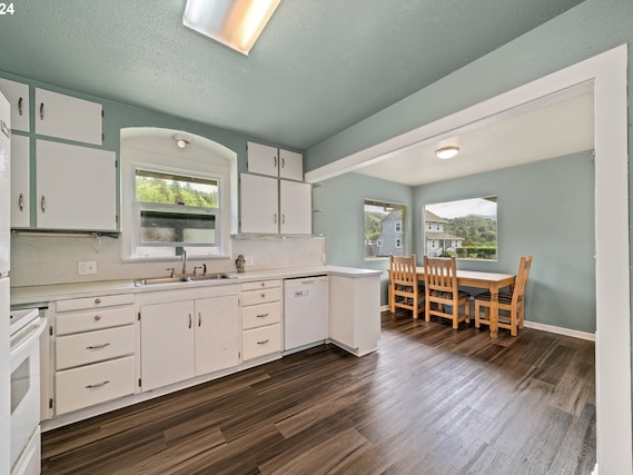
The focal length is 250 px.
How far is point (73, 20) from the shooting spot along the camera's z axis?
1448 mm

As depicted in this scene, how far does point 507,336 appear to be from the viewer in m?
3.36

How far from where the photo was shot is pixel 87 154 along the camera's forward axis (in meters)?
2.10

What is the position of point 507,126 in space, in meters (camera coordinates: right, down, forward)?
(2.01, -1.17, 2.64)

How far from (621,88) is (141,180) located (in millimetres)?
3573

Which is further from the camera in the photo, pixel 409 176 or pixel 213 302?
pixel 409 176

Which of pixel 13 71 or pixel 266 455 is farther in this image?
pixel 13 71

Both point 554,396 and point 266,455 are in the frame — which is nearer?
point 266,455

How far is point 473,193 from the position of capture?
4.41m

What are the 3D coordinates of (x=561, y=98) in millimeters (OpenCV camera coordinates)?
(1411, -803, 1444)

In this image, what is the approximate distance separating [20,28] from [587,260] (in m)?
5.77

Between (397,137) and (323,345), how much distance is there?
246cm

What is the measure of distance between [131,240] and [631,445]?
368 centimetres

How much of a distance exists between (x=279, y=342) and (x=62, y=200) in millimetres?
2241

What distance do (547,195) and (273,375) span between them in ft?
14.4

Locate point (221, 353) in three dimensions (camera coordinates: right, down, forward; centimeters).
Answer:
(-88, 107, 237)

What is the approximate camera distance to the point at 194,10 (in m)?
1.38

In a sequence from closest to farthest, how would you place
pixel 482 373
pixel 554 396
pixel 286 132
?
pixel 554 396 → pixel 482 373 → pixel 286 132

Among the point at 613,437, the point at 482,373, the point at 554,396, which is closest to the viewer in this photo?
the point at 613,437

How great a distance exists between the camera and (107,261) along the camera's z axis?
7.75 feet

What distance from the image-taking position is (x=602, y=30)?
127 cm

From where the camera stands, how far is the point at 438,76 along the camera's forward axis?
6.26 feet

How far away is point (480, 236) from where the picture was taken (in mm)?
4408
